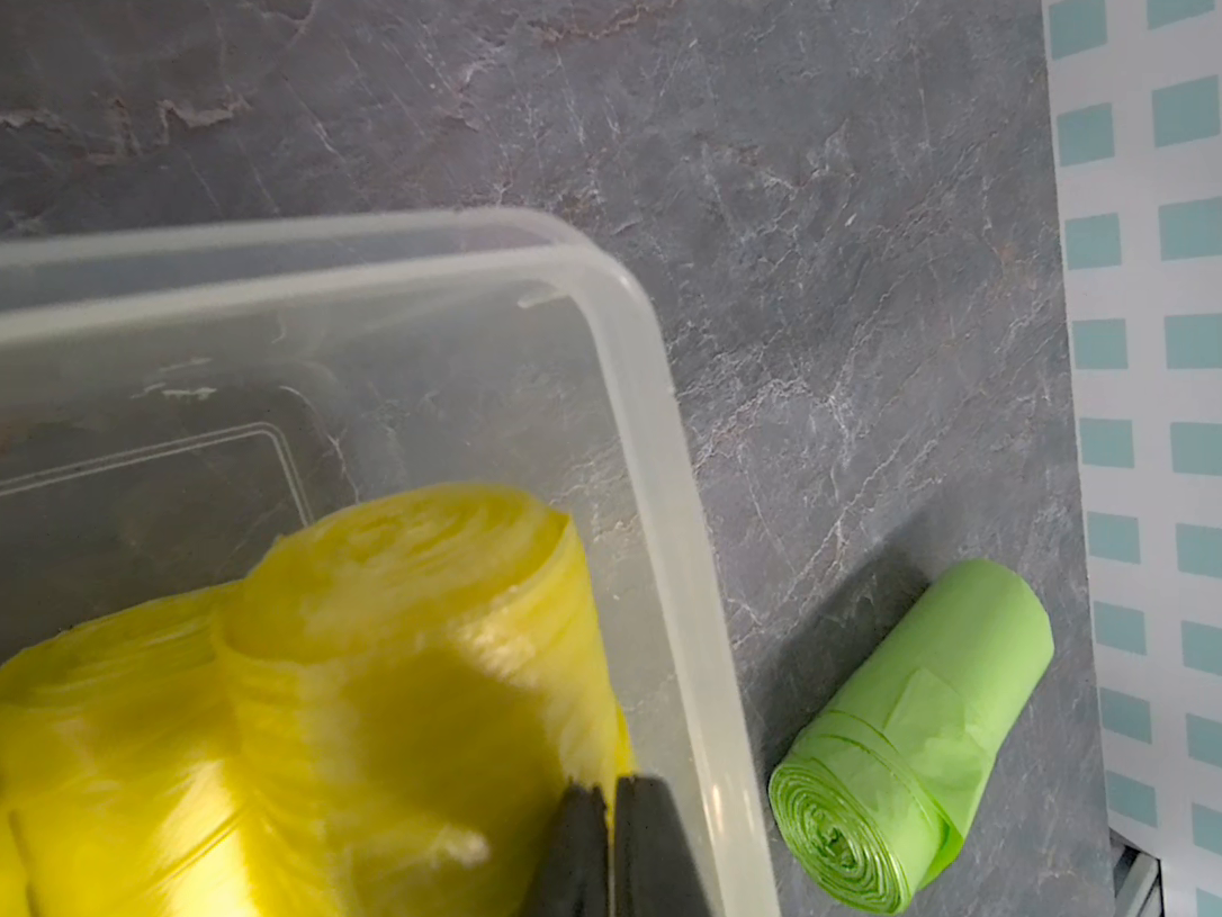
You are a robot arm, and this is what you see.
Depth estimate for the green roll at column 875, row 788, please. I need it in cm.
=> 22.8
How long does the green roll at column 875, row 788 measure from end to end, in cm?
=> 13.1
